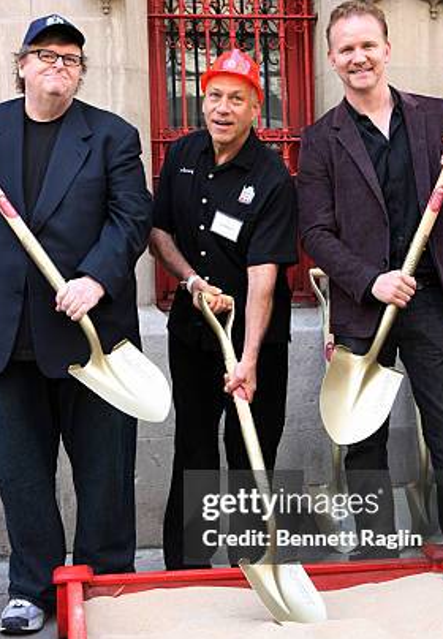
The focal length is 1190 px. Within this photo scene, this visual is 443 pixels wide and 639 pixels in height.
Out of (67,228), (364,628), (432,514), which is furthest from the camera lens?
(432,514)

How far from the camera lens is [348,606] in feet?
12.3

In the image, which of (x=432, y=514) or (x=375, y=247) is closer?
(x=375, y=247)

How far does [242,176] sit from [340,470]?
5.23ft

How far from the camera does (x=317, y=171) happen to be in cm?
422

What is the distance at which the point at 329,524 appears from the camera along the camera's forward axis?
5.18 meters

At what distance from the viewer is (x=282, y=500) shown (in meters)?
5.04

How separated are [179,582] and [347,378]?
2.91 ft

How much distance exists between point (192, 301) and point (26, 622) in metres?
1.24

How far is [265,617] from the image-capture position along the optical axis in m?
3.64

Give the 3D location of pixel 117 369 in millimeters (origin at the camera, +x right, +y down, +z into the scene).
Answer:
(-333, 160, 3842)

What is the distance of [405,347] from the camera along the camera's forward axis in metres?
4.24

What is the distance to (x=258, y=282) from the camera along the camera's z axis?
4.07m

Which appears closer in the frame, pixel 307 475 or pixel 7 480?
pixel 7 480

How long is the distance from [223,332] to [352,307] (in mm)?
533

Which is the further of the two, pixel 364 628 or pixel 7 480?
pixel 7 480

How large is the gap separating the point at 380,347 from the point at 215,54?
229 centimetres

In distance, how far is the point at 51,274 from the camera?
3693mm

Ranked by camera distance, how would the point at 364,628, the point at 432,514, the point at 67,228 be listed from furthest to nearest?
the point at 432,514 > the point at 67,228 > the point at 364,628

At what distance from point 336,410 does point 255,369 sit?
0.33 metres

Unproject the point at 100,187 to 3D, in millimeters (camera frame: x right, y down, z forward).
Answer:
(-409, -446, 4067)

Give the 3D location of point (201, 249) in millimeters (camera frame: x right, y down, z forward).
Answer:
(-70, -248, 4234)

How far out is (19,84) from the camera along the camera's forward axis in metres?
4.17
